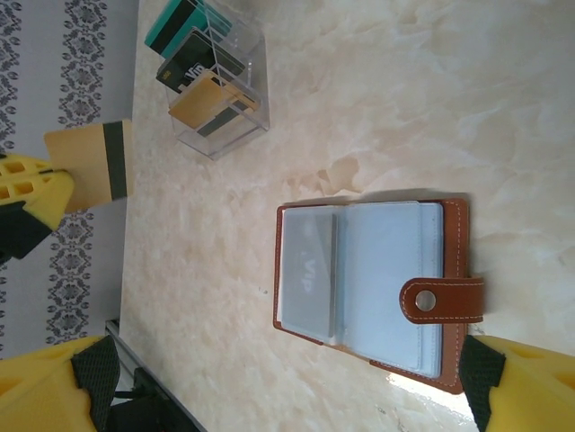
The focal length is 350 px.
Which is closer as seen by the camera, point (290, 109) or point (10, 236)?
point (10, 236)

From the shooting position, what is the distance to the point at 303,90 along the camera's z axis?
11.53 inches

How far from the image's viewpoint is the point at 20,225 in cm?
22.5

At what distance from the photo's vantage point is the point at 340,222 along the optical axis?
9.53 inches

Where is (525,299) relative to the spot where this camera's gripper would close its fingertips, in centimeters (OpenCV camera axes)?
(11.2, 0.2, 7.3)

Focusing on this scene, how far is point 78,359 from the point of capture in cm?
7.9

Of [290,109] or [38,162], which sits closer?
[38,162]

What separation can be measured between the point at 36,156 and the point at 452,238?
712mm

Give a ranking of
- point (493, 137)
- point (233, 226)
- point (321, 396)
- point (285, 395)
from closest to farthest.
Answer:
point (493, 137) → point (321, 396) → point (285, 395) → point (233, 226)

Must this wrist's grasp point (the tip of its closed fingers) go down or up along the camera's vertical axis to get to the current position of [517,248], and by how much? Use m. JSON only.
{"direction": "up", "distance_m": 0.021}

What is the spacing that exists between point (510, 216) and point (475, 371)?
114mm

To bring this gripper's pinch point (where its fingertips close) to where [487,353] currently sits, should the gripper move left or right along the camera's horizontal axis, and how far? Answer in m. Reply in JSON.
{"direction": "right", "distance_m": 0.046}

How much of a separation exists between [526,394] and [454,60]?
7.25 inches

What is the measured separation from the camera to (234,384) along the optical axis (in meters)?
0.353

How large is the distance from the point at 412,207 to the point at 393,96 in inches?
3.02

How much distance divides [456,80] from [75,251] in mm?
715

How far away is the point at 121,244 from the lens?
735 mm

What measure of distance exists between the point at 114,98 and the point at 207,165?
1.423 feet

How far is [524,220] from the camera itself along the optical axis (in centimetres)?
16.8

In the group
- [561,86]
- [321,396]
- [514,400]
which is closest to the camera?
[514,400]

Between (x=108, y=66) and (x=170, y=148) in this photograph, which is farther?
(x=108, y=66)

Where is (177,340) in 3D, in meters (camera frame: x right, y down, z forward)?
(-0.143, 0.157, 0.457)

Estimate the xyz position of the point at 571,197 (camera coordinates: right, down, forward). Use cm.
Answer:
(12.6, -1.0, 15.5)

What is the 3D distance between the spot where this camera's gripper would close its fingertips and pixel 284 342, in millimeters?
216

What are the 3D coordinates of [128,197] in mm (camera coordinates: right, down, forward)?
(-288, -40, 639)

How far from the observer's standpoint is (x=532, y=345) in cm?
16.4

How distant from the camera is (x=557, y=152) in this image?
159 millimetres
